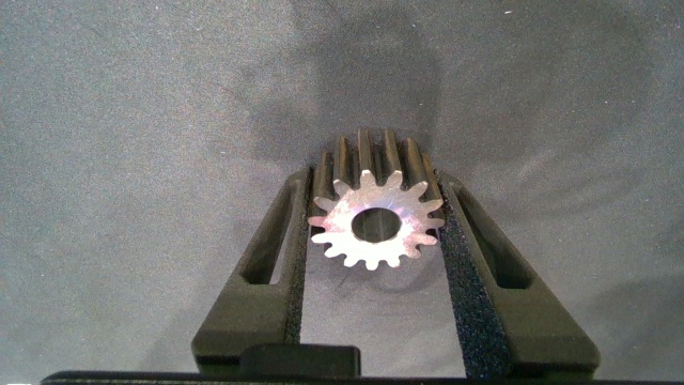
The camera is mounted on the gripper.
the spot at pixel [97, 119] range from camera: 11.1 cm
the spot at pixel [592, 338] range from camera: 19.3 cm
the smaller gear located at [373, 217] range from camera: 11.8 cm
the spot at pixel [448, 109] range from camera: 10.8 cm
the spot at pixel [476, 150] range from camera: 11.8 cm
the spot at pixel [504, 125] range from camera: 11.2 cm
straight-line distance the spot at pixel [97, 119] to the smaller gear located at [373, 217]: 9.5 cm
